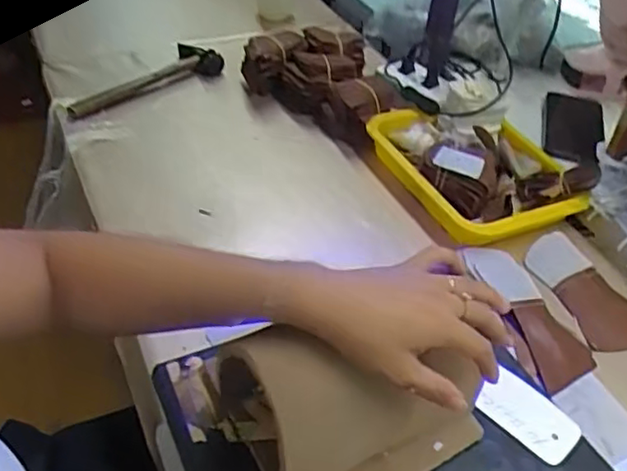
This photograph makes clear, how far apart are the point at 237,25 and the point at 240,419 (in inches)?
35.05

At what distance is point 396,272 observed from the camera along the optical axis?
43.4cm

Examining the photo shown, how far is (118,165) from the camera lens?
2.605 feet

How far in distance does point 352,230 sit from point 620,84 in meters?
0.47

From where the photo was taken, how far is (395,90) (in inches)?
35.84

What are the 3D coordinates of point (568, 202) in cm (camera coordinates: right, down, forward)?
(29.7, -3.9, 74.5)

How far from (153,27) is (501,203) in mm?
628

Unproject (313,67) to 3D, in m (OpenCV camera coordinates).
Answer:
(-0.001, -0.236, 0.899)

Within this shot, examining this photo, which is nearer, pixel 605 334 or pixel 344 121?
pixel 605 334

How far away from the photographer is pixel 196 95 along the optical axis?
0.93 metres

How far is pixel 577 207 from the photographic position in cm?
74.6

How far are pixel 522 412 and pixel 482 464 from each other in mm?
64

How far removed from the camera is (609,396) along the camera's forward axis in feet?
2.00

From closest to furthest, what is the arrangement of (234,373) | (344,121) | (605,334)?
(234,373), (605,334), (344,121)

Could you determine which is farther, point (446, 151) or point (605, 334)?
point (446, 151)

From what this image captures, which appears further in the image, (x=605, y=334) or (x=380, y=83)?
(x=380, y=83)

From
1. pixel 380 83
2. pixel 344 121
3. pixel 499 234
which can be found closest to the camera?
pixel 499 234

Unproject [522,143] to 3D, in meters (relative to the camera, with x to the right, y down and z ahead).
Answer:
(0.280, -0.122, 0.852)

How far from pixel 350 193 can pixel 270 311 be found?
39.9 centimetres

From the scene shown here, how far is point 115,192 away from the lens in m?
0.77

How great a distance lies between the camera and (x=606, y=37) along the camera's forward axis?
0.94 m

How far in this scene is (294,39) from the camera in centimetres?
92.5

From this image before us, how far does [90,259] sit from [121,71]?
58.0 cm
